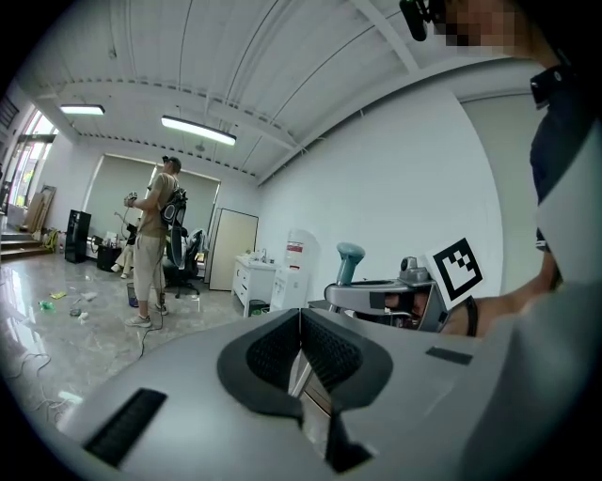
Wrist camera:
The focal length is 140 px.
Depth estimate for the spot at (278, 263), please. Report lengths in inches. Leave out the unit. 88.1
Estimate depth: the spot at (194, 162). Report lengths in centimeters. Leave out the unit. 280.9
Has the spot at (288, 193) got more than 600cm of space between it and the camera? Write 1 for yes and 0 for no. 0
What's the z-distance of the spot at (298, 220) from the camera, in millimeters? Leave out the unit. 2011
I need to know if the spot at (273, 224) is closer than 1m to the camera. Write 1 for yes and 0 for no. 0
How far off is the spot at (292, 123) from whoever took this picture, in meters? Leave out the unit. 1.842
